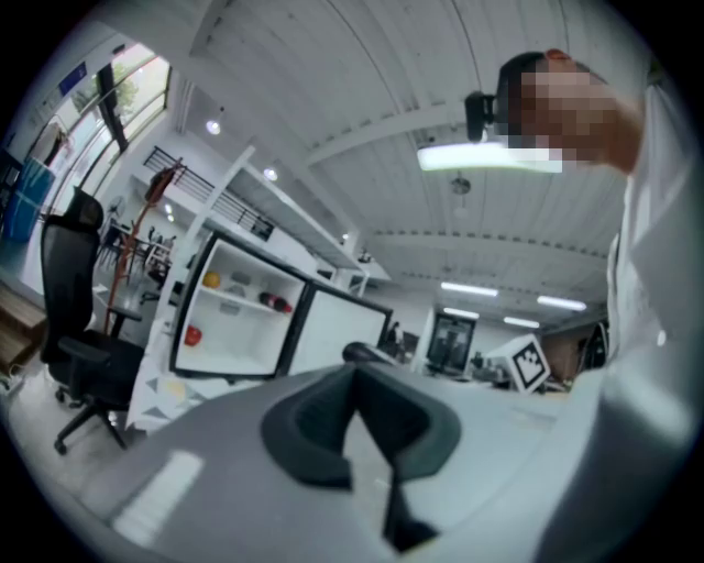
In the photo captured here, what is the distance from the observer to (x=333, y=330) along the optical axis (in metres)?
0.688

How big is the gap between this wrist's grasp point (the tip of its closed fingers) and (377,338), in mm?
675

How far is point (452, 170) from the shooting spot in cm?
145.2

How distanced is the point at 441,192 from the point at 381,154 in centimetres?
88.7

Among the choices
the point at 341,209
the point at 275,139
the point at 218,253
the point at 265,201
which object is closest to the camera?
the point at 218,253

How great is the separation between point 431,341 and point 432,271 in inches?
130.51

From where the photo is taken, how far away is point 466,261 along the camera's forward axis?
2981 millimetres

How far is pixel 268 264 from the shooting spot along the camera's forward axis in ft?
1.835

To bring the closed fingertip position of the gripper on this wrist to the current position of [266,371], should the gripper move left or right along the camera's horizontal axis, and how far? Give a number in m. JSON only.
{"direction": "left", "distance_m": 0.375}

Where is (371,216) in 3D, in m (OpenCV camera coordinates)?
(0.313, -1.153, 2.790)

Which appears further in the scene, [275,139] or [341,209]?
[341,209]

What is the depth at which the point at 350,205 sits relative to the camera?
8.523 feet

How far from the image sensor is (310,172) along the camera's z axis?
73.78 inches

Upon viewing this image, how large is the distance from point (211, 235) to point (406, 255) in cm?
376.0

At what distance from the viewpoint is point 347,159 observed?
1.809 meters

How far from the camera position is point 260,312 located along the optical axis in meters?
0.752

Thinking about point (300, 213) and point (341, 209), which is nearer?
point (300, 213)

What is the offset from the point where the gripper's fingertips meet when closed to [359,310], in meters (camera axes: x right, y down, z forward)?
(0.018, 0.079, 0.627)

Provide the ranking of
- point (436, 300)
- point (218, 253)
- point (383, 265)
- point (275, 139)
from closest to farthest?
point (218, 253), point (275, 139), point (383, 265), point (436, 300)

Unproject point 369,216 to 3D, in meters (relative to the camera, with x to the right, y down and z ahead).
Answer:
(0.276, -1.159, 2.808)

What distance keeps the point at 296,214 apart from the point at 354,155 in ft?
3.659

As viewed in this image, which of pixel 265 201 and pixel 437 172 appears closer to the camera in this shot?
pixel 265 201

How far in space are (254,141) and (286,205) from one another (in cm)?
313.4

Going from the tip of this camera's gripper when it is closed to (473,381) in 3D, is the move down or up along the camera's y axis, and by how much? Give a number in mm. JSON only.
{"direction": "down", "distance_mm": 101}

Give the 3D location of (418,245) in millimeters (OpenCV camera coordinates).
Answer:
(1175, -645, 2841)

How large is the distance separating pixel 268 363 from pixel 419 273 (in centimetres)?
440.4

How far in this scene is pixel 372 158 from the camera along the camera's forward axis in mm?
1691
